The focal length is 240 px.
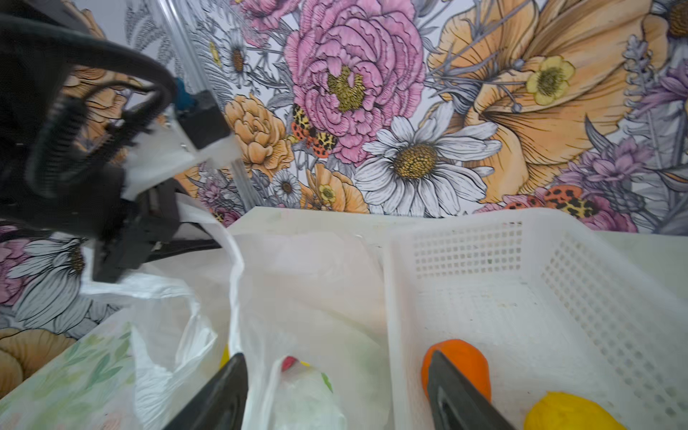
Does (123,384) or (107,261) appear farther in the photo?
(123,384)

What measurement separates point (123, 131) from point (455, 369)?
227 mm

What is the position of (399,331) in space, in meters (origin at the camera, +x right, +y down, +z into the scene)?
(0.068, 0.105, 0.261)

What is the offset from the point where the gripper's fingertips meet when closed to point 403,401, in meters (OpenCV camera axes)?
(0.059, 0.091, 0.116)

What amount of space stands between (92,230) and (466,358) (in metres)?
0.349

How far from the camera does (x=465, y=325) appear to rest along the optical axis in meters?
0.352

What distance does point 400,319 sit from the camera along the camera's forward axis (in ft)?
0.901

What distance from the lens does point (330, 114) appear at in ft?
2.021

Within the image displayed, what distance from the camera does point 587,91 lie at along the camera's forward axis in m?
0.378

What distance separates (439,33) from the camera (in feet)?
1.410

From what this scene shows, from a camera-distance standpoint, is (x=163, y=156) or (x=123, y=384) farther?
(x=123, y=384)

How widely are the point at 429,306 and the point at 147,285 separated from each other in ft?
1.211

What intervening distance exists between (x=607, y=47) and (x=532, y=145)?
143mm

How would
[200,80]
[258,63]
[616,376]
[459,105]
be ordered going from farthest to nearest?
1. [200,80]
2. [258,63]
3. [459,105]
4. [616,376]

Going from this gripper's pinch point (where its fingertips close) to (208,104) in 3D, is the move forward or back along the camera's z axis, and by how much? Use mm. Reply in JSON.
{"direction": "forward", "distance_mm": 85}

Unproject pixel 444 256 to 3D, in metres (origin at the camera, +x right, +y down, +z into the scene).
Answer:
(0.184, 0.046, 0.413)

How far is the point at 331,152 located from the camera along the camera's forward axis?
67.5 centimetres

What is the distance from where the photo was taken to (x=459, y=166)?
0.528 m

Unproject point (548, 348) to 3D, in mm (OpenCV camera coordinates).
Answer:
(267, 142, 303)

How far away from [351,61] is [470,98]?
0.845 feet

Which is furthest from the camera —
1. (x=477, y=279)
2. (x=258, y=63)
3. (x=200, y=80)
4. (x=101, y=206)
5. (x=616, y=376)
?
(x=200, y=80)

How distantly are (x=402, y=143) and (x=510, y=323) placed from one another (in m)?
0.393

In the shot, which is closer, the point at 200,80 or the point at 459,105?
the point at 459,105

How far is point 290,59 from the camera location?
0.594m

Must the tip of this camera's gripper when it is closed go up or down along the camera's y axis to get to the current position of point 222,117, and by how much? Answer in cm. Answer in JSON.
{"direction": "up", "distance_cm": 12.9}

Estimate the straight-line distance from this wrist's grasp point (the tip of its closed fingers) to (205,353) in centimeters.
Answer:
18.6

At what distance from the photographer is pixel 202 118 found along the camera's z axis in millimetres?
178
